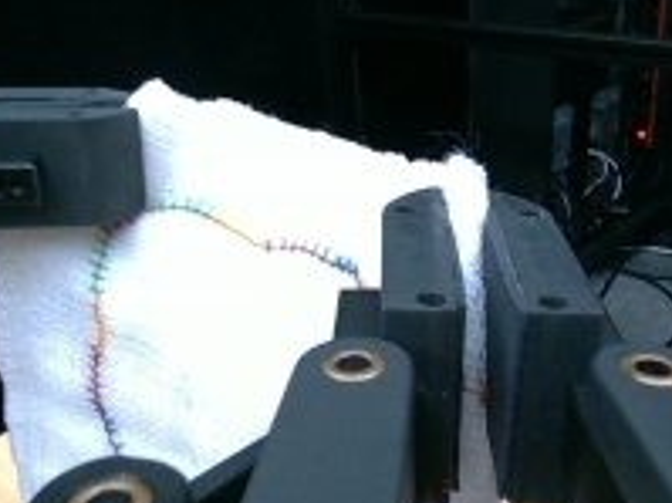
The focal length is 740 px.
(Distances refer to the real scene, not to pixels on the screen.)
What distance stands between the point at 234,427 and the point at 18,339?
0.193 feet

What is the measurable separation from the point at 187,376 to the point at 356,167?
56 millimetres

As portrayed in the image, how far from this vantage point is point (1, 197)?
0.15 metres

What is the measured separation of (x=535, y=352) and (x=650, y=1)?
6.146ft

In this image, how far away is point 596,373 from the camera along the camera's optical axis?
0.222 feet

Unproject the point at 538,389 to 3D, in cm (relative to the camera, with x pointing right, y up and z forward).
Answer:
(2.2, -1.5, 7.7)

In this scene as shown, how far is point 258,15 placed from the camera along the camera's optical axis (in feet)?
4.41

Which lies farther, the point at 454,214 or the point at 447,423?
the point at 454,214

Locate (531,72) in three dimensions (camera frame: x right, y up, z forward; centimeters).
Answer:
(39.6, 36.1, 144.1)

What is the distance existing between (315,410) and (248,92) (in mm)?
1358

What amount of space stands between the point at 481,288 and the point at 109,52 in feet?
3.89

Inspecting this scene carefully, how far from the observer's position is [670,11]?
1.67m

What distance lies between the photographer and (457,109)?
1.46 meters

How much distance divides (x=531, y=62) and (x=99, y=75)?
809mm

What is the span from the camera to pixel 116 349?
6.41 inches

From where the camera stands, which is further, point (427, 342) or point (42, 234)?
point (42, 234)

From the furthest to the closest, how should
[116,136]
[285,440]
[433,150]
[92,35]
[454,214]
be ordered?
[433,150]
[92,35]
[116,136]
[454,214]
[285,440]

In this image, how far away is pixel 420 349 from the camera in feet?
0.25

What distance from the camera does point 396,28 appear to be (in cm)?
129.4

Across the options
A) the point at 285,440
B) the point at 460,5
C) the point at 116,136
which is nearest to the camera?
the point at 285,440

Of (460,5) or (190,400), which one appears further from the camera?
(460,5)

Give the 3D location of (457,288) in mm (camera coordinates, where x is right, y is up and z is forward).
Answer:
(14, -4, 81)

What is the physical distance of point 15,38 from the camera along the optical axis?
3.527 feet
